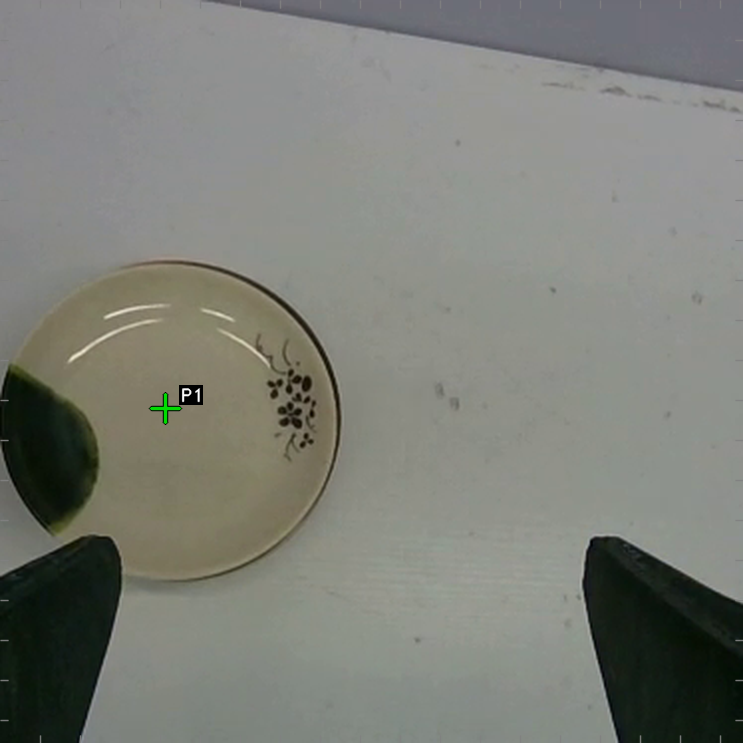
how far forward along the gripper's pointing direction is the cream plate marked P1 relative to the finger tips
178mm
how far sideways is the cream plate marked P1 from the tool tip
97mm left
